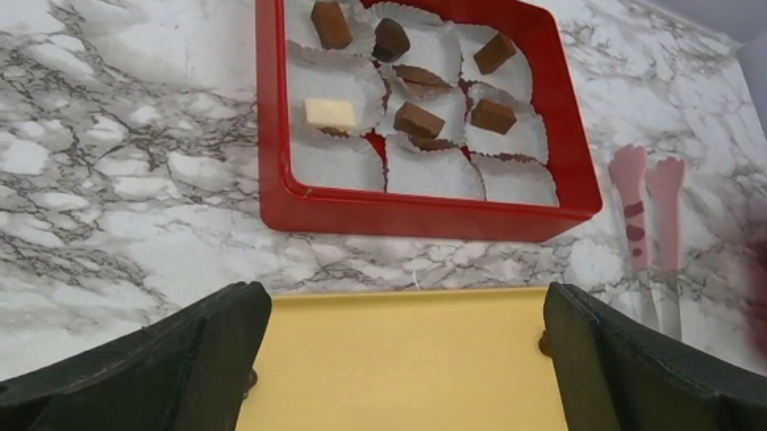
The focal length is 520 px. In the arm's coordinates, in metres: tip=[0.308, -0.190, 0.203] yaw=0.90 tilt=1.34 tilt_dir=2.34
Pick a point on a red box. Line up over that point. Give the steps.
Red box: at (294, 205)
Spot straight below the gripper: (258, 381)
Gap right in the picture ≈ -0.001 m
Gap up in the picture ≈ 0.095 m
Picture right, in the arm's axes = (cos(yaw), sin(yaw)) = (cos(0.90), sin(0.90)) = (0.622, 0.783)
Picture up, in the arm's axes = (-sin(yaw), cos(yaw)) = (-0.783, 0.622)
Move = gap right · picture right + gap up · picture up = -0.001 · (0.622, 0.783) + 0.095 · (-0.783, 0.622) = (-0.075, 0.058) m
Goal = tip + move = (0.308, -0.190) + (-0.075, 0.058) = (0.233, -0.132) m
Distance to move = √((-0.075)² + 0.058²) = 0.095 m
Lined up to begin with (within 0.02 m)? 0.095 ≥ 0.02, so no
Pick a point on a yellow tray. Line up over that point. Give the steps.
Yellow tray: at (399, 409)
Spot straight below the gripper: (258, 381)
Gap right in the picture ≈ 0.091 m
Gap up in the picture ≈ -0.011 m
Picture right, in the arm's axes = (cos(yaw), sin(yaw)) = (cos(0.90), sin(0.90)) = (0.622, 0.783)
Picture up, in the arm's axes = (-sin(yaw), cos(yaw)) = (-0.783, 0.622)
Move = gap right · picture right + gap up · picture up = 0.091 · (0.622, 0.783) + (-0.011) · (-0.783, 0.622) = (0.065, 0.064) m
Goal = tip + move = (0.308, -0.190) + (0.065, 0.064) = (0.373, -0.126) m
Distance to move = √(0.065² + 0.064²) = 0.091 m
Lined up to begin with (within 0.02 m)? 0.091 ≥ 0.02, so no
